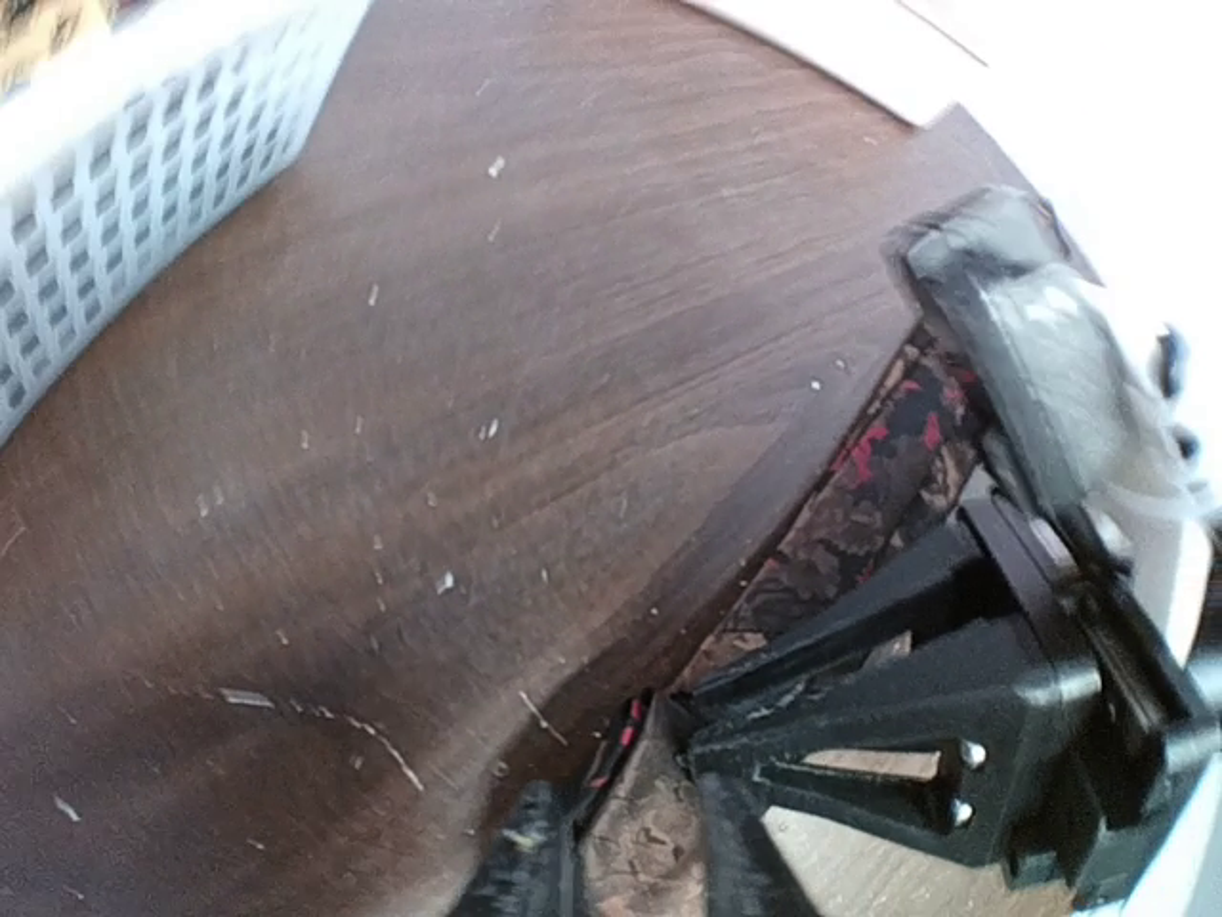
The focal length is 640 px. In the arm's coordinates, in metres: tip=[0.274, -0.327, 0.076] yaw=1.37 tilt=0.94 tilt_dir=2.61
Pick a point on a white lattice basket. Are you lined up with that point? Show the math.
White lattice basket: at (146, 132)
Where the gripper would land, going straight down: (528, 783)
Gap right in the picture: about -0.116 m
Gap up in the picture: about 0.116 m
Picture right, in the arm's axes = (cos(yaw), sin(yaw)) = (cos(1.37), sin(1.37)) = (0.199, 0.980)
Picture up, in the arm's axes = (-sin(yaw), cos(yaw)) = (-0.980, 0.199)
Move = gap right * picture right + gap up * picture up = -0.116 * (0.199, 0.980) + 0.116 * (-0.980, 0.199) = (-0.137, -0.091) m
New position = tip + move = (0.274, -0.327) + (-0.137, -0.091) = (0.137, -0.418) m
Distance to move = sqrt((-0.137)^2 + (-0.091)^2) = 0.164 m
Lined up (within 0.02 m)? 0.164 >= 0.02, so no
